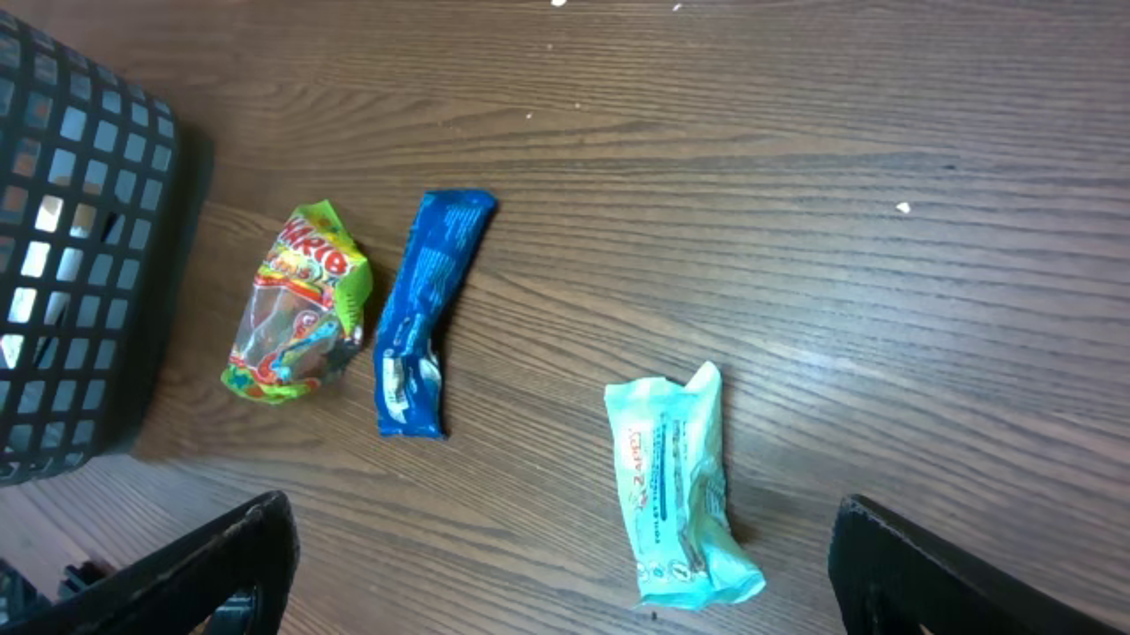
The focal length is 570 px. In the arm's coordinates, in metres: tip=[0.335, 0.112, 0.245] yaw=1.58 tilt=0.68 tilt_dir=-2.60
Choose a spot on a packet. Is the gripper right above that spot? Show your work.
Packet: at (696, 572)
Where the gripper would land: (726, 436)
Offset right in the image ≈ -0.014 m
Offset up in the image ≈ -0.065 m
Image right, in the arm's axes = (cos(yaw), sin(yaw)) = (cos(1.58), sin(1.58)) = (-0.009, 1.000)
Image up, in the arm's axes = (-sin(yaw), cos(yaw)) = (-1.000, -0.009)
Move = offset right × image right + offset up × image up = -0.014 × (-0.009, 1.000) + (-0.065) × (-1.000, -0.009) = (0.065, -0.013) m
Target = tip + move = (0.335, 0.112) + (0.065, -0.013) = (0.400, 0.099) m
Distance to move = √(0.065² + (-0.013)²) = 0.066 m
Lined up (within 0.02 m)? 0.066 ≥ 0.02, so no
